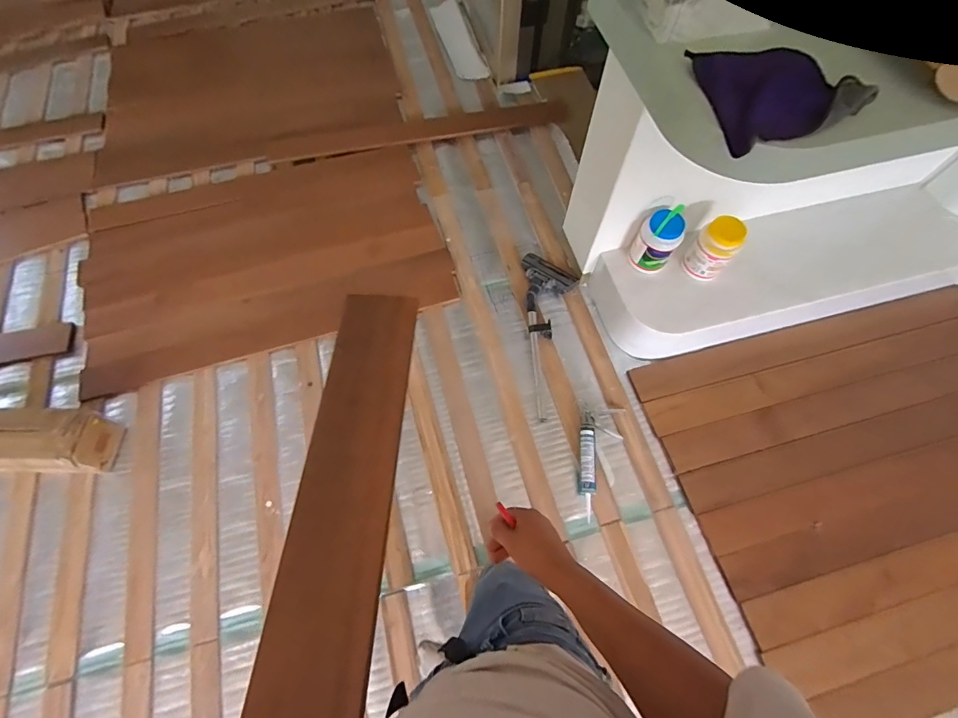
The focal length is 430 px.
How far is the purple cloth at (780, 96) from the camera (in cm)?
77.6
